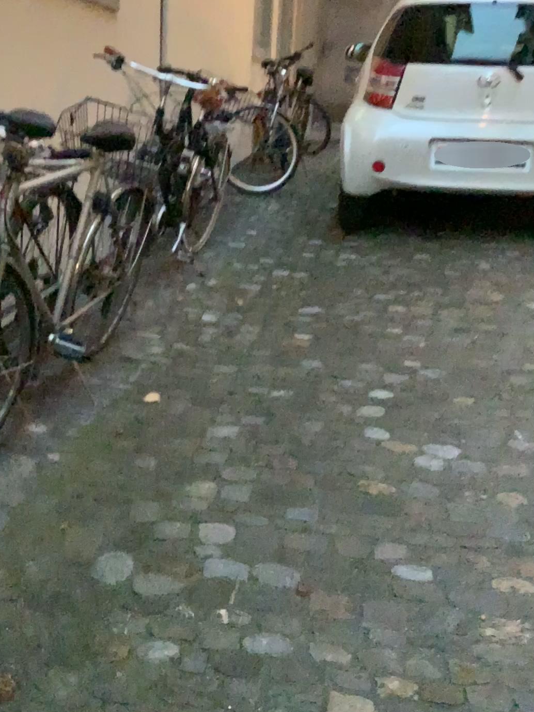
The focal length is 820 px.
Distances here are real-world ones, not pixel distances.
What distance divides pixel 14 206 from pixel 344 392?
129 cm

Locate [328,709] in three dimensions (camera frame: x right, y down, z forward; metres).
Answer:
(0.11, 0.66, 1.58)

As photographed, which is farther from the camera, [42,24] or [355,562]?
[42,24]

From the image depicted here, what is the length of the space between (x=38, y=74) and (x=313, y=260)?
194cm

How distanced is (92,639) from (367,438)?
3.80ft

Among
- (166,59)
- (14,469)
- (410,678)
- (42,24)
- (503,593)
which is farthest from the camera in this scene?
(166,59)

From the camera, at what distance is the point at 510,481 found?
2386 millimetres

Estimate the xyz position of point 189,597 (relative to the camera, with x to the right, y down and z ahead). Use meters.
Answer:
(-0.18, 0.54, 1.88)

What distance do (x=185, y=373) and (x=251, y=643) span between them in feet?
4.78

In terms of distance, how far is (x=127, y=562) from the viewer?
201 cm

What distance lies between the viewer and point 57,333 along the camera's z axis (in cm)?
253

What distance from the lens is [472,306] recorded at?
3.89 m

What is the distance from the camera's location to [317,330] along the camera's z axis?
11.6ft

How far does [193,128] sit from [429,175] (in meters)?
1.45

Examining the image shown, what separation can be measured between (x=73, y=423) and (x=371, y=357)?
1218 millimetres

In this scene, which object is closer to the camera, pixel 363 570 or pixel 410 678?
pixel 410 678

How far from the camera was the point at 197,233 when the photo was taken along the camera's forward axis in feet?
15.2

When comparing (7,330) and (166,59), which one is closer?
(7,330)

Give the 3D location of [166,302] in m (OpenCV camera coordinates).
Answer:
(-0.47, -0.25, 3.82)

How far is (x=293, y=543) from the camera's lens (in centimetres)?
210

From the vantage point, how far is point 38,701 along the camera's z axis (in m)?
1.59

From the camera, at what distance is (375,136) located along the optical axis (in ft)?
15.9

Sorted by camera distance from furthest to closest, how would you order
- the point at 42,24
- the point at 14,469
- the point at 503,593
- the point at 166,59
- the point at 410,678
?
1. the point at 166,59
2. the point at 42,24
3. the point at 14,469
4. the point at 503,593
5. the point at 410,678
